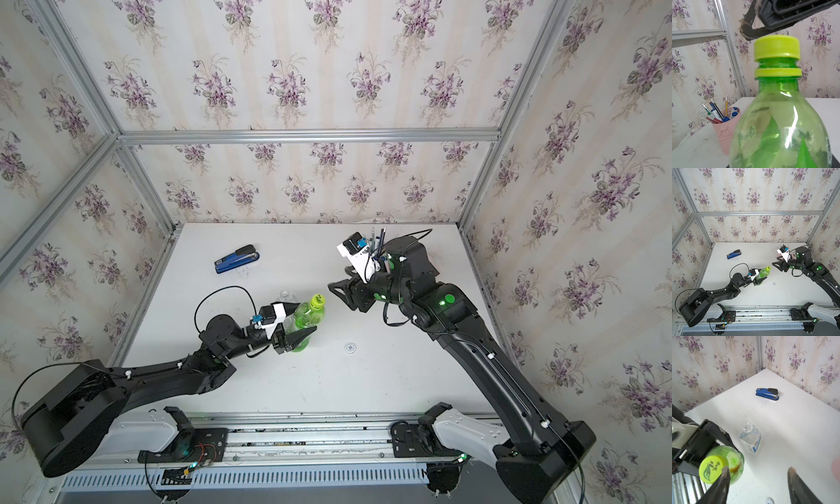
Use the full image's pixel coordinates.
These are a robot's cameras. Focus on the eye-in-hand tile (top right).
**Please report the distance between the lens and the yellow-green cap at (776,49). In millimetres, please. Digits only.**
72

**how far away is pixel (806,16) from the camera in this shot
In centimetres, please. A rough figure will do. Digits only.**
12

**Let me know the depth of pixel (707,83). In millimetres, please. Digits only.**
748

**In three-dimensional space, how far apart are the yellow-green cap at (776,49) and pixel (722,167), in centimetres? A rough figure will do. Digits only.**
43

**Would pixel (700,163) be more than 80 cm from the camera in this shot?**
no

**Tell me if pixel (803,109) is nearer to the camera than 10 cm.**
yes

